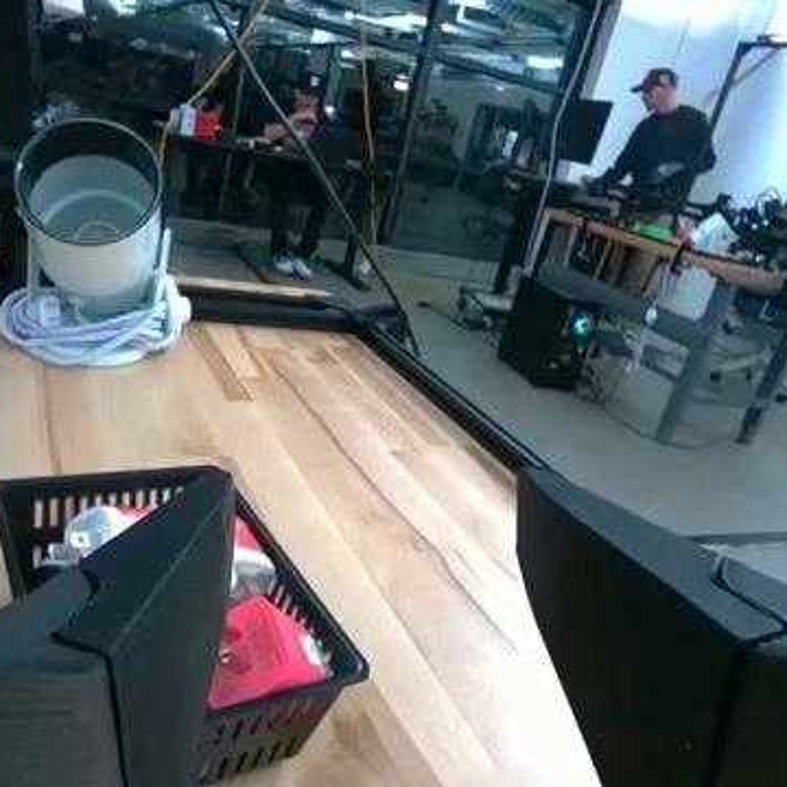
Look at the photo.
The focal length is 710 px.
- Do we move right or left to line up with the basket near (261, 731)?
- left
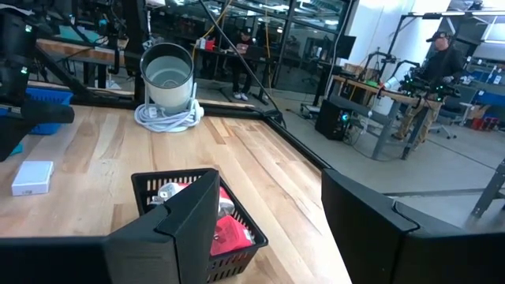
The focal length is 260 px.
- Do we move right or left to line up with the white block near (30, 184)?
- left
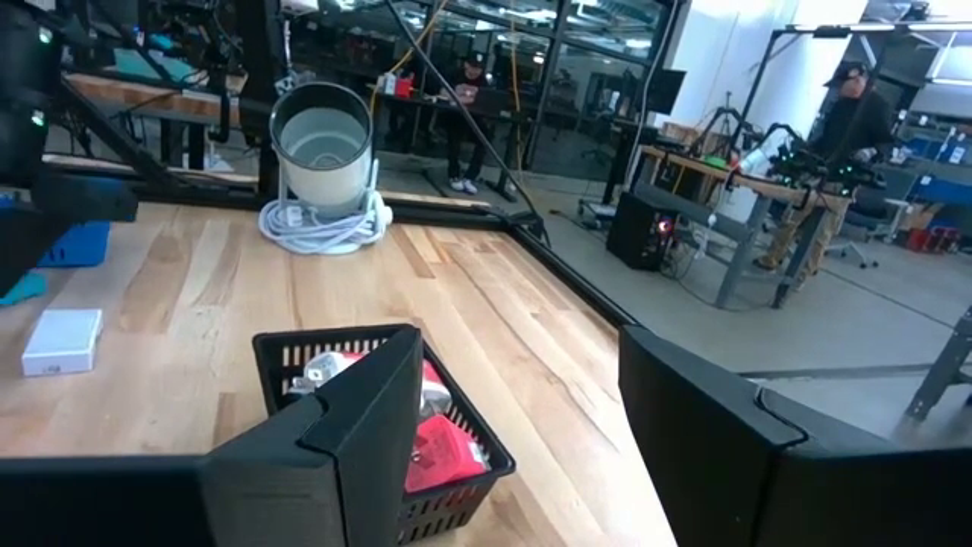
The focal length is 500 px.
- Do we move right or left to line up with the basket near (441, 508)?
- left
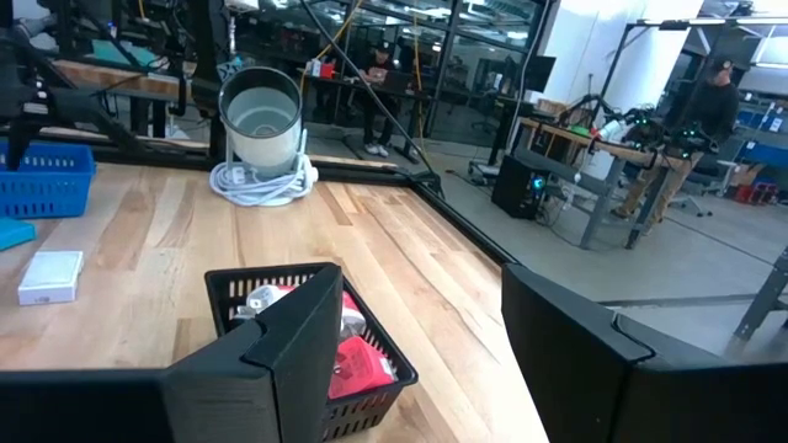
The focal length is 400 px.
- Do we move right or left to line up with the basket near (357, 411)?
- left
